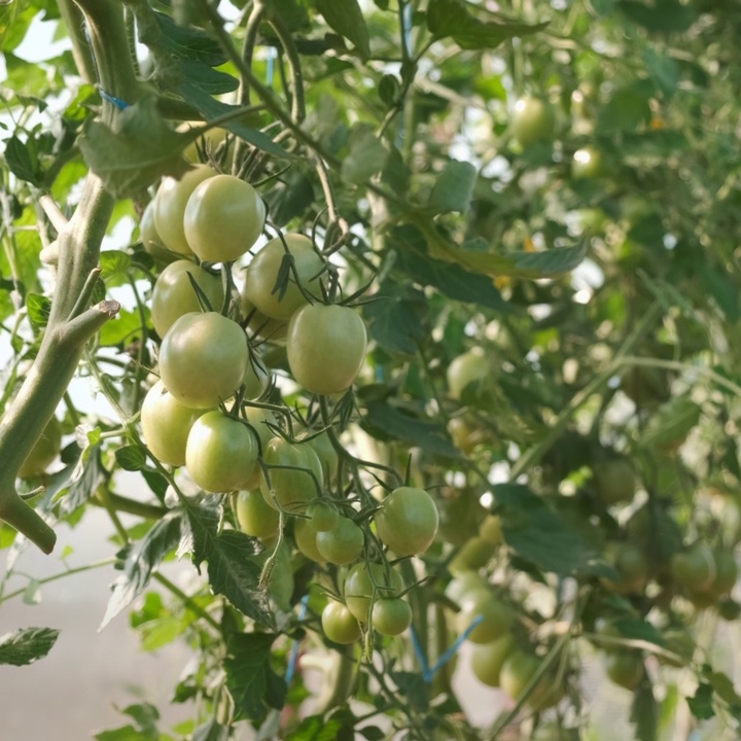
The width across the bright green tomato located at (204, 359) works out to 3 centimetres.
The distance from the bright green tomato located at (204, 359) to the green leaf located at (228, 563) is 12 centimetres.
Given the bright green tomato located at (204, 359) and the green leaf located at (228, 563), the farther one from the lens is the green leaf.
